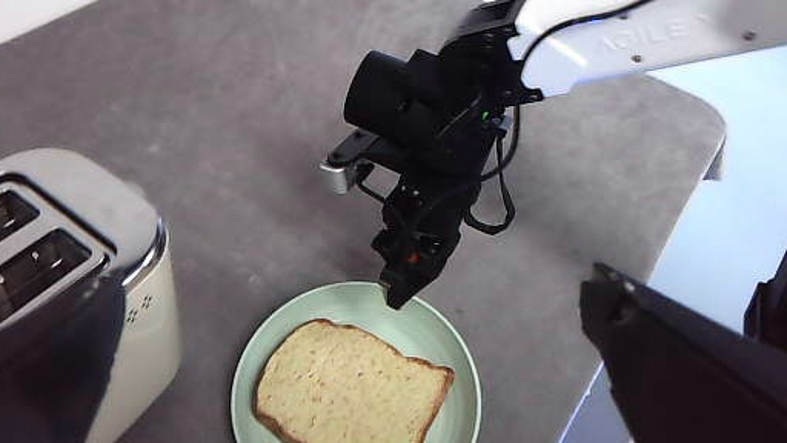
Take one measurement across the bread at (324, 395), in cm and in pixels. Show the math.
Actual size ≈ 14.0 cm
Edges: (265, 368), (423, 440)
Apparent size = sqrt((423 - 265)^2 + (440 - 368)^2) = 174 px
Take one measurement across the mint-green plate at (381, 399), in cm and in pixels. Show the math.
Actual size ≈ 20.7 cm
Edges: (231, 399), (480, 399)
Apparent size = 480 - 231 = 249 px
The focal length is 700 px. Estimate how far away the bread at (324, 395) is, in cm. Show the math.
Depth = focal length * actual size / apparent size = 700 * 14.0 / 174 = 56.3 cm
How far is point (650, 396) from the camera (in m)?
0.108
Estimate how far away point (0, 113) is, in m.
0.793
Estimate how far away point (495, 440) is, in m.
0.578
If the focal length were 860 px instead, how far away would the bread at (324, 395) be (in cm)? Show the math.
Depth = focal length * actual size / apparent size = 860 * 14.0 / 174 = 69.2 cm
